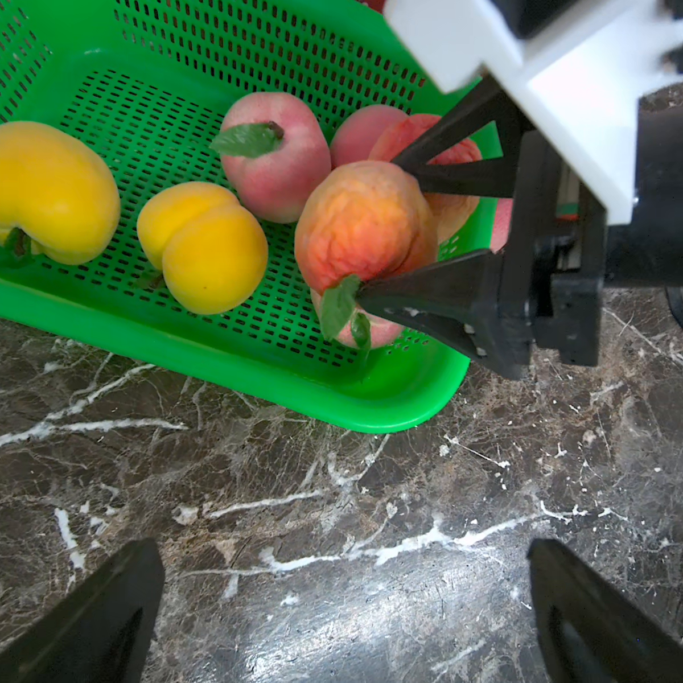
Suppose a camera move to centre the green basket located at x=131, y=330 is too large. Which side of centre will the green basket located at x=131, y=330 end up on, left or right? Return JSON.
=> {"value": "right"}
If the gripper shifted slightly right, as seen from its camera, would its distance to the leaf located at x=248, y=140 become larger or smaller? Return JSON.
=> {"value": "larger"}
